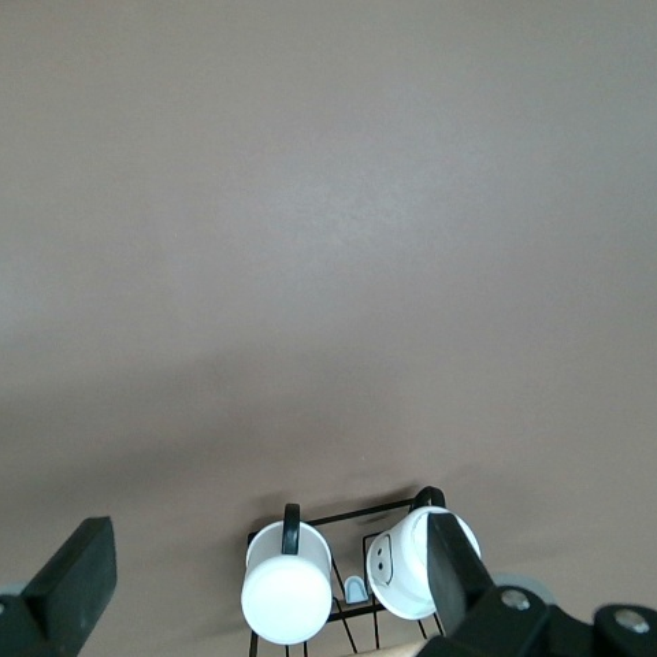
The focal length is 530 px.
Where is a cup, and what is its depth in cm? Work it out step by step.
Position in the image: (286, 582)
Edge pixels: (245, 574), (329, 574)
Span in pixels = 329 - 245 = 84 px
Physical span ≈ 7.9 cm
Depth = focal length * physical span / span in pixels = 530 * 7.9 / 84 = 49.8 cm
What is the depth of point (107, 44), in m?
0.578
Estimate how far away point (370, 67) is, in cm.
59.2
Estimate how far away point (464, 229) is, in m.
0.619
